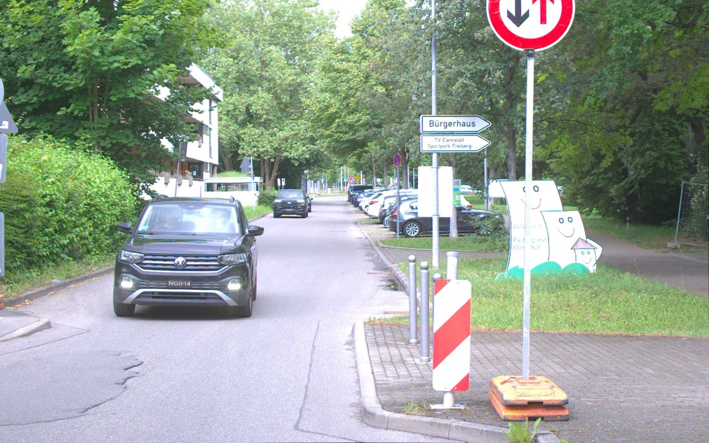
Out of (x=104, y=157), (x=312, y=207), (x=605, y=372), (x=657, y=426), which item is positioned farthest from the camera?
(x=312, y=207)

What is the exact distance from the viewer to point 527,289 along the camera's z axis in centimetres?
2000

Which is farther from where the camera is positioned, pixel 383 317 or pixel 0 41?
pixel 0 41

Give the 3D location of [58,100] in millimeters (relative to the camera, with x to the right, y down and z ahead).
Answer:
(-7613, -2985, 32747)

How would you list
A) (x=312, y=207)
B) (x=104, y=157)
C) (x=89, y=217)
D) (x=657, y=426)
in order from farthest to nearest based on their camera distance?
1. (x=312, y=207)
2. (x=104, y=157)
3. (x=89, y=217)
4. (x=657, y=426)

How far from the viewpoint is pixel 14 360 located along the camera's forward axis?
12.2 meters

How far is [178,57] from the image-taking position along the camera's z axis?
32424 mm

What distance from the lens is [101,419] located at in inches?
350

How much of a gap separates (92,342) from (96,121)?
60.7 feet

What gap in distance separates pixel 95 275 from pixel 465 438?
15.8m

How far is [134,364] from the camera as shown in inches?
468

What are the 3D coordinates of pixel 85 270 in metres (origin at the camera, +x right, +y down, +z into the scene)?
(-4.61, 0.93, 21.89)

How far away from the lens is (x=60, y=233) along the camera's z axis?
862 inches

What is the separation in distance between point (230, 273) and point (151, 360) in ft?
13.1

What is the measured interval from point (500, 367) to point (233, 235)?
6.28 m

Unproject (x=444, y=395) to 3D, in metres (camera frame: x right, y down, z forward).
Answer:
(0.63, 1.20, 8.55)

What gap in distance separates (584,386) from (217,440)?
141 inches

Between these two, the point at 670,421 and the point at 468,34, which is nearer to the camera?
the point at 670,421

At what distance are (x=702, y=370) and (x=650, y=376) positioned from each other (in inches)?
33.3

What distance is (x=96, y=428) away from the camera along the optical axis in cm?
855

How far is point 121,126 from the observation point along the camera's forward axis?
34.4m

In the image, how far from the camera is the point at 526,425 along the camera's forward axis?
7.93 metres

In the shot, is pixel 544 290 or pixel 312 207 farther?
pixel 312 207
